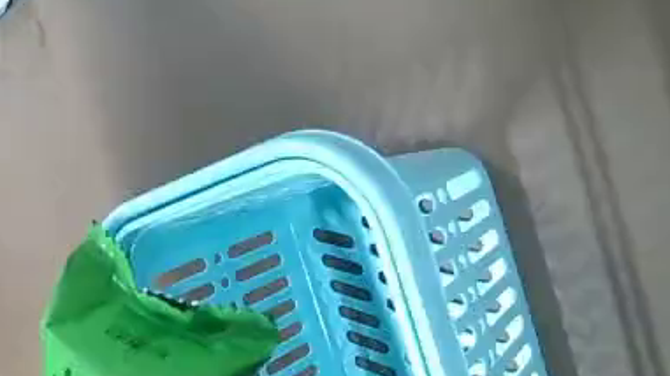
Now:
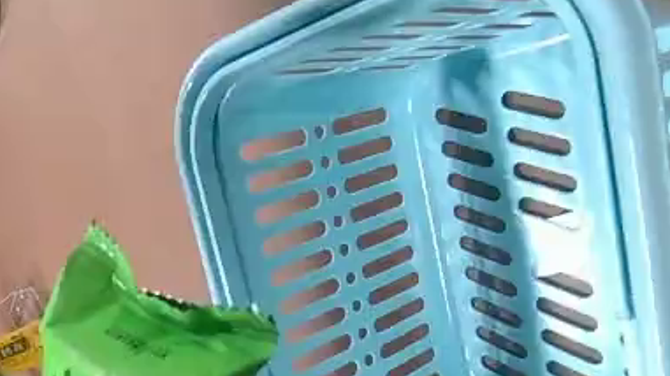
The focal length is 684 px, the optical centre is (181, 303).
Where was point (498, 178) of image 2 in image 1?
[368, 283]
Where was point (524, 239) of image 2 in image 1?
[395, 331]
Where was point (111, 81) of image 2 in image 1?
[40, 206]
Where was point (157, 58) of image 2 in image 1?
[79, 187]
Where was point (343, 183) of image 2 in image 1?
[242, 298]
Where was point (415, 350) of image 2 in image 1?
out of view
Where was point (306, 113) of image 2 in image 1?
[205, 244]
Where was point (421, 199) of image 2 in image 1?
[310, 303]
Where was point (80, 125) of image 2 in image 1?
[14, 244]
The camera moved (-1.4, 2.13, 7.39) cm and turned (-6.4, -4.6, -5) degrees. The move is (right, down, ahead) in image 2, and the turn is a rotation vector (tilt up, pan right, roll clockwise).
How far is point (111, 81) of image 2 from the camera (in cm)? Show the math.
In image 1: (40, 206)
Lens distortion: small
Without the rotation = (40, 206) rotated by (6.4, 4.6, 5) degrees = (106, 119)
Disparity in y = 119 - 81 = 38 px
Pixels from centre = 119 - 303 = -184 px
Depth = (focal length × move down - pixels from centre × move ahead) / disparity = (684 × 2.13 - (-184) × 7.39) / 38 = (1456.92 - (-1359.76)) / 38 = 2816.68 / 38 = 74.1 cm
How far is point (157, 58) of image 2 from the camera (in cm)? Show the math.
In image 1: (79, 187)
Lens distortion: small
Without the rotation = (79, 187) rotated by (6.4, 4.6, 5) degrees = (147, 102)
Disparity in y = 102 - 58 = 44 px
Pixels from centre = 102 - 303 = -201 px
Depth = (focal length × move down - pixels from centre × move ahead) / disparity = (684 × 2.13 - (-201) × 7.39) / 44 = (1456.92 - (-1485.39)) / 44 = 2942.31 / 44 = 66.9 cm
